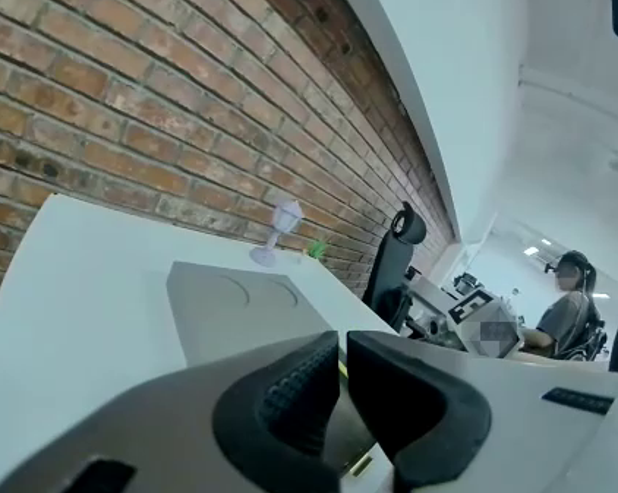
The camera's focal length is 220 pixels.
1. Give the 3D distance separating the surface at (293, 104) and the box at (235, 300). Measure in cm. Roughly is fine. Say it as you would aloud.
Forty-seven centimetres
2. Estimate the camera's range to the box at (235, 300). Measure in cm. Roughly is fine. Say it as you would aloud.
Thirty-two centimetres
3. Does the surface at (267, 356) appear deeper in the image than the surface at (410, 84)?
No
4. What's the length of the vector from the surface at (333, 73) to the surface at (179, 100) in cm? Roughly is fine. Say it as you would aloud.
Thirty-nine centimetres
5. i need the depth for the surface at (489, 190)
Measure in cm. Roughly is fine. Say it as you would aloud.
Two hundred twenty-one centimetres
